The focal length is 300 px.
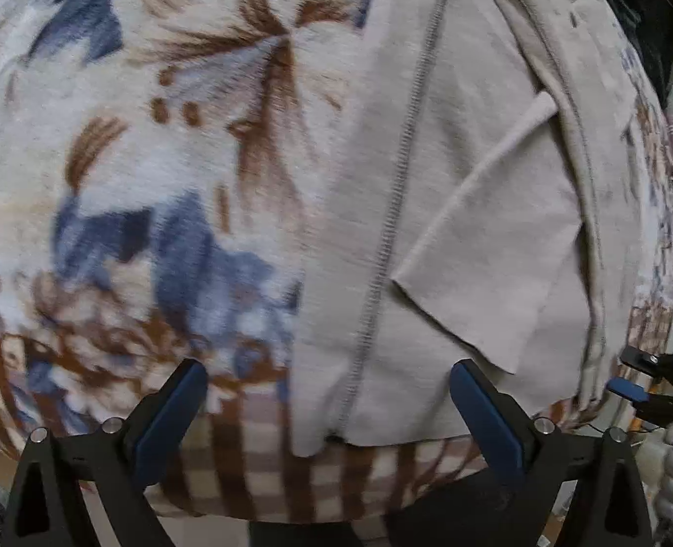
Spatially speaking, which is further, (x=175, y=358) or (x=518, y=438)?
(x=175, y=358)

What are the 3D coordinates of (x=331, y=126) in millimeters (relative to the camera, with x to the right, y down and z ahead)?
(-2, -57, 107)

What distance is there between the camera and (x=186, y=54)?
0.087 m

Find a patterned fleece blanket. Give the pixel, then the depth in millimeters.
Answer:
[137,170], 92 millimeters

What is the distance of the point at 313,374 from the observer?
0.116 metres

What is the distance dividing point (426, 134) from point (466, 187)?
28 mm

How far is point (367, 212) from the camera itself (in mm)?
109

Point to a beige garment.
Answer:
[463,244]

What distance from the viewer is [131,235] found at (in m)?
0.096

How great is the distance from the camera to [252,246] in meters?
0.108

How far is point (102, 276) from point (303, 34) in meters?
0.132

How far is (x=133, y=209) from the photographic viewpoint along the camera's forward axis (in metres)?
0.095

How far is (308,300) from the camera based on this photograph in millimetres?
112

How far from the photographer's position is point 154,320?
0.105 m

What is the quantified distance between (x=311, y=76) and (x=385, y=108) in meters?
0.033

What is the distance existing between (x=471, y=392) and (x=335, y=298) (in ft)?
0.207

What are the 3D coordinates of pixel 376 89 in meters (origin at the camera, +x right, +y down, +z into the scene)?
(0.017, -0.074, 0.104)

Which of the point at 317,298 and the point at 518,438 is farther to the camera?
the point at 317,298
